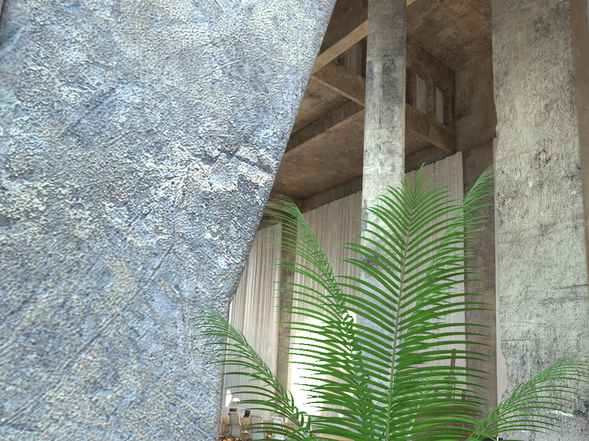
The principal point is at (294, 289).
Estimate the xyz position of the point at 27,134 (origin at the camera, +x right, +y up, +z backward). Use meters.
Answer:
(-0.58, 0.34, -1.11)

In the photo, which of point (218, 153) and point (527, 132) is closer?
point (218, 153)

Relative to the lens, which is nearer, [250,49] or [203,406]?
[203,406]

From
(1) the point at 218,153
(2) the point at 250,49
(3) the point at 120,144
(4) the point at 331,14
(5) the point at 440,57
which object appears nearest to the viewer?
(3) the point at 120,144

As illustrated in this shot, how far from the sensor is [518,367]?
11.7 ft

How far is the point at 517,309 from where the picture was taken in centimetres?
364

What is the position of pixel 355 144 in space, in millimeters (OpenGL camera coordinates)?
(1933, 4562, -15951)

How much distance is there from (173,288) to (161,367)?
0.20 m

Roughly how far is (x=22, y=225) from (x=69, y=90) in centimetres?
35

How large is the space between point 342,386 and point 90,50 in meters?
1.03

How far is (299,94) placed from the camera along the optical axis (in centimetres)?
162

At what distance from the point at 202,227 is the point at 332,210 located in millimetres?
17798

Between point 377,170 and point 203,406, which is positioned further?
point 377,170

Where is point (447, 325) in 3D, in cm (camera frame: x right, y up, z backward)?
(20, -5, -65)

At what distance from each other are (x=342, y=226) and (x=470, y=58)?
21.7 feet

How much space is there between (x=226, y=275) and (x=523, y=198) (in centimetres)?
310

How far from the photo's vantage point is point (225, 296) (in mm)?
1360

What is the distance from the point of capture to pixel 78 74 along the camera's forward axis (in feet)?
3.91

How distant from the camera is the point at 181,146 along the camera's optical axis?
134 cm

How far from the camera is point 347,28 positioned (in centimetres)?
596

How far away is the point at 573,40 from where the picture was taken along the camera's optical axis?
12.1ft

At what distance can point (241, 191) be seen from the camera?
144 cm

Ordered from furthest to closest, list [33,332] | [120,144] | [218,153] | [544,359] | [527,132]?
[527,132] > [544,359] > [218,153] > [120,144] > [33,332]
